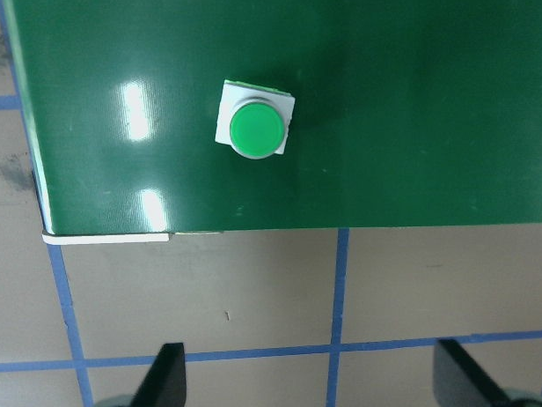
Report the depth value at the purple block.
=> I can't tell, because I don't see any purple block.
What's the range from the camera to the spot at (21, 79)?
=> 22.6 cm
Find the button. Give the pixel, then the depth in centimeters.
=> (255, 131), 21.3 cm
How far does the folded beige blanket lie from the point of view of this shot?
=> I can't spot any folded beige blanket.
What's the distance to the spot at (378, 65) from the camera position?
=> 23.9 cm
